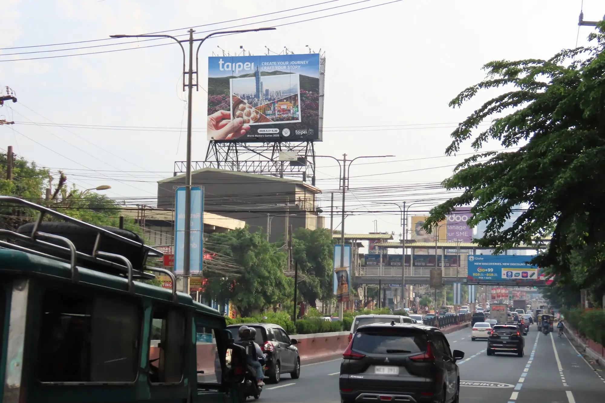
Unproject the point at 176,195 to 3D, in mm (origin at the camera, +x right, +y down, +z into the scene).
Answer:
(-4729, -215, 28109)

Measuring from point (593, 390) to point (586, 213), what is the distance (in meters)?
7.74

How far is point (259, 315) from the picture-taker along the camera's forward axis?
4159 cm

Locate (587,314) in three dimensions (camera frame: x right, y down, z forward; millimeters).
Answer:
(16861, 6680, 44438)

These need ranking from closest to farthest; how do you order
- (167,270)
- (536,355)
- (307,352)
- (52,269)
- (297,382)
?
(52,269) → (167,270) → (297,382) → (307,352) → (536,355)

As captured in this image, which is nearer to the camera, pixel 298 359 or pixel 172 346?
pixel 172 346

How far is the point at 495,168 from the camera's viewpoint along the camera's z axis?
16906mm

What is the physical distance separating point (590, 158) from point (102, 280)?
11.9m

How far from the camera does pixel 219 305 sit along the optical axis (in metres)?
60.5

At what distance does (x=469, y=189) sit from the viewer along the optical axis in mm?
17719

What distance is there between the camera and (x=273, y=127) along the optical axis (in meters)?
67.9

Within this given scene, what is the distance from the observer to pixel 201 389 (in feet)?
22.7

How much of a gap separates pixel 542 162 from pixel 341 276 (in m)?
27.9

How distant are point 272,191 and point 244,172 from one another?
15.5ft

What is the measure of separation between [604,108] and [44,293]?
13083 millimetres

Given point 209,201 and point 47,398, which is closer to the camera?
point 47,398

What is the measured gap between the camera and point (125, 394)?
16.7 ft

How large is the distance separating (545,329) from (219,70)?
40.2m

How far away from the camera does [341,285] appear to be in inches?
1655

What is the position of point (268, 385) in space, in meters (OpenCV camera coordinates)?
(-0.90, 4.92, 20.06)

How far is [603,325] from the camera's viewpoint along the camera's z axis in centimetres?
3369

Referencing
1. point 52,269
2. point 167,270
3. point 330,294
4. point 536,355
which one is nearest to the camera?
point 52,269

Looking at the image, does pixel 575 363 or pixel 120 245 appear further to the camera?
pixel 575 363
